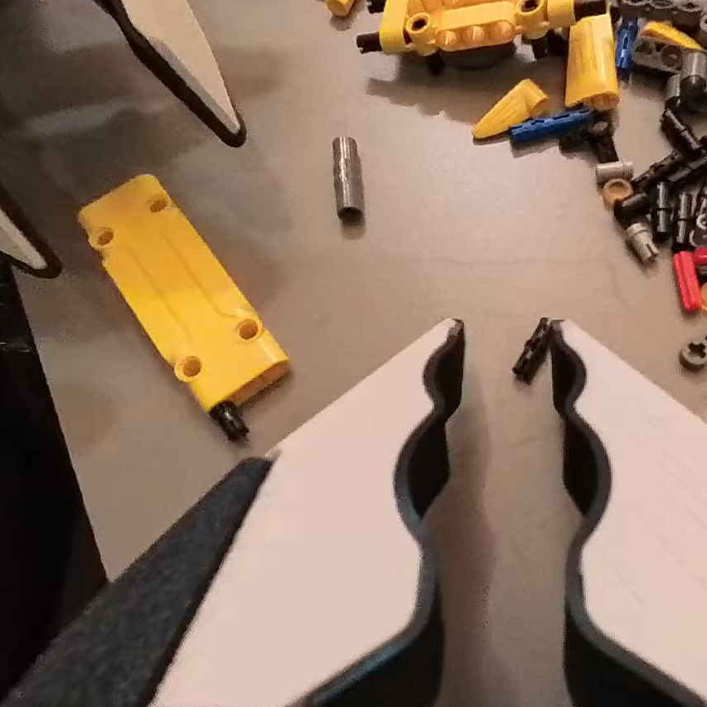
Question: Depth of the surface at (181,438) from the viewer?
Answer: Its depth is about 18 cm.

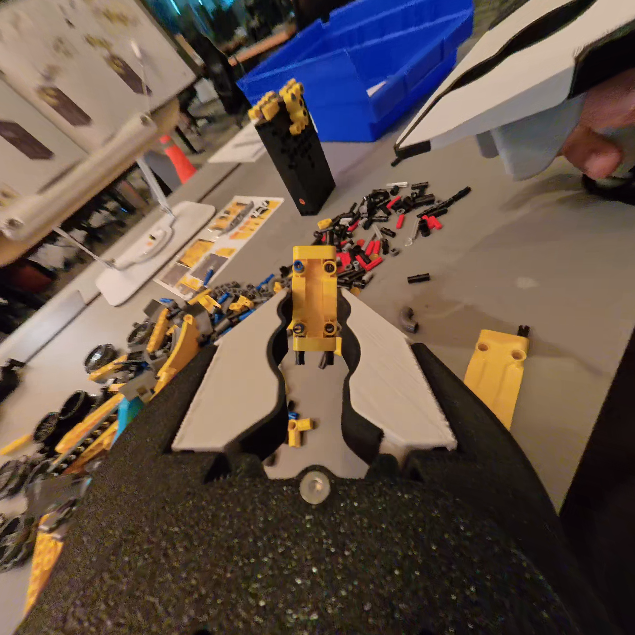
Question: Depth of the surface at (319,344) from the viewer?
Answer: Its depth is about 14 cm.

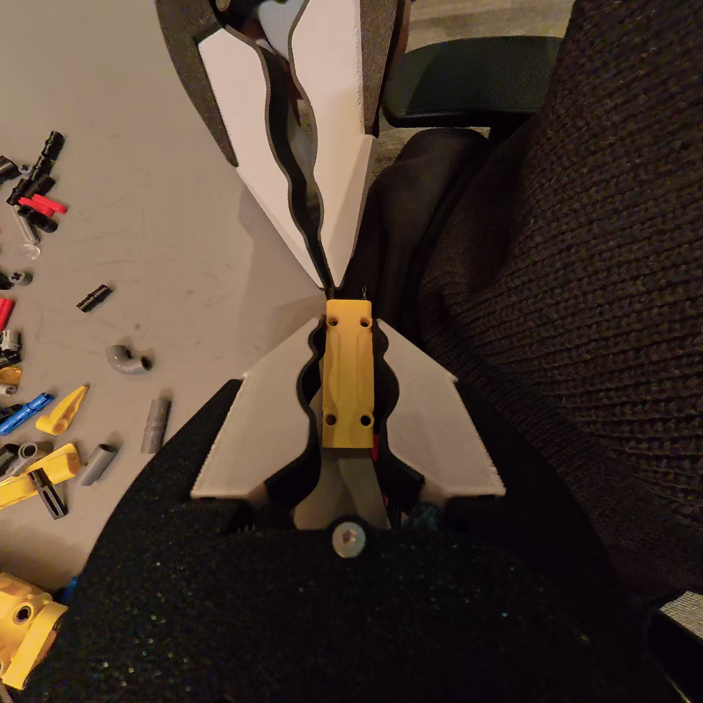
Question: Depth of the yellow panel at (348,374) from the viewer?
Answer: Its depth is about 14 cm.

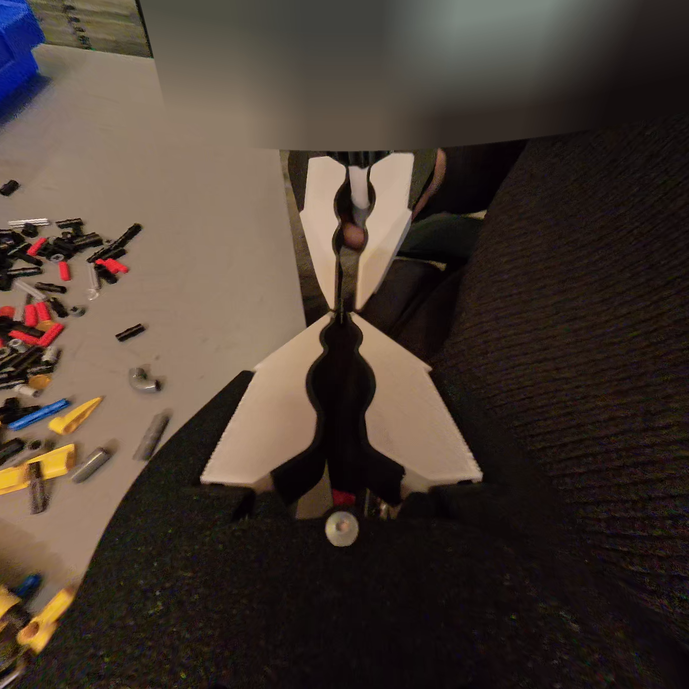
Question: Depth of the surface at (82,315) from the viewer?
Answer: Its depth is about 19 cm.

